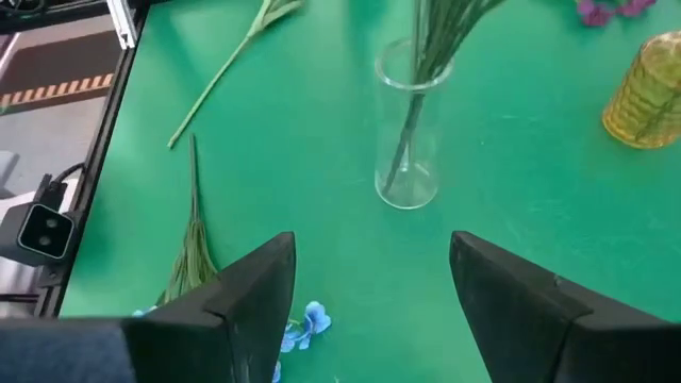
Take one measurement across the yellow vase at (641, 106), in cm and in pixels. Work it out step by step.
Real size ≈ 8.9 cm
Edge pixels: (641, 48), (641, 148)
Size in pixels = 148 - 48 = 100 px
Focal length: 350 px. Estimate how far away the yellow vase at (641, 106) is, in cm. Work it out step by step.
Depth = focal length * real size / size in pixels = 350 * 8.9 / 100 = 31.1 cm
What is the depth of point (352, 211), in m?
0.320
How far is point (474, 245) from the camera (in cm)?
9.1
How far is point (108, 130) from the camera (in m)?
0.422
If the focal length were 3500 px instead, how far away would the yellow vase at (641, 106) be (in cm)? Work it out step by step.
Depth = focal length * real size / size in pixels = 3500 * 8.9 / 100 = 311.5 cm
